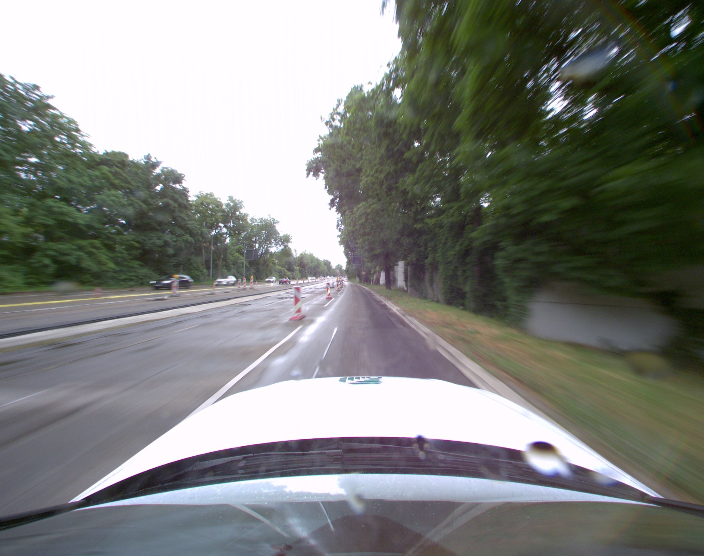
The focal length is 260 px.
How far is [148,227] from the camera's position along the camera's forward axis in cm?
3436

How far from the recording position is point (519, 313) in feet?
23.7

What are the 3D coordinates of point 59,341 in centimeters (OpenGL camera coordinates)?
(-748, -160, -661)

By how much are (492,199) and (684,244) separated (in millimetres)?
3043

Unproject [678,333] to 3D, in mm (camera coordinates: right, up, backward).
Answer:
(6424, -1129, -5258)

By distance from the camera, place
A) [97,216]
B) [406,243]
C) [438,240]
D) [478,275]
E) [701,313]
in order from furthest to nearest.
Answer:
[97,216] → [406,243] → [438,240] → [478,275] → [701,313]

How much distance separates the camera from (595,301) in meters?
6.64

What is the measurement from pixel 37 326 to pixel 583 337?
1546 cm

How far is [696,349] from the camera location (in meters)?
5.37

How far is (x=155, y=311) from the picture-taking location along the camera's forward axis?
11.8m

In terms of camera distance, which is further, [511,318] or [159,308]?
[159,308]

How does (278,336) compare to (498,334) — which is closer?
(498,334)

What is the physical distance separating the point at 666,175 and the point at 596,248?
2.37 metres

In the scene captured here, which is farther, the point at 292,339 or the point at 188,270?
the point at 188,270

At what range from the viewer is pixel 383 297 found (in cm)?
1862

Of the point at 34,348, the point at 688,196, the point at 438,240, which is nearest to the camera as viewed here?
the point at 688,196

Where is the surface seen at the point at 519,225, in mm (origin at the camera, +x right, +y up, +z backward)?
(4171, 1289, -6738)

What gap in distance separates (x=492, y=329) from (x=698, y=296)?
154 inches

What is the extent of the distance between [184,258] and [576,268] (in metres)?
51.1

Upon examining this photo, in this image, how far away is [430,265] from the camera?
17.0m

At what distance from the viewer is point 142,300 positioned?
1613cm

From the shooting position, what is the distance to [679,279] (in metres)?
5.66

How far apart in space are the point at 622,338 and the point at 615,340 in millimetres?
137
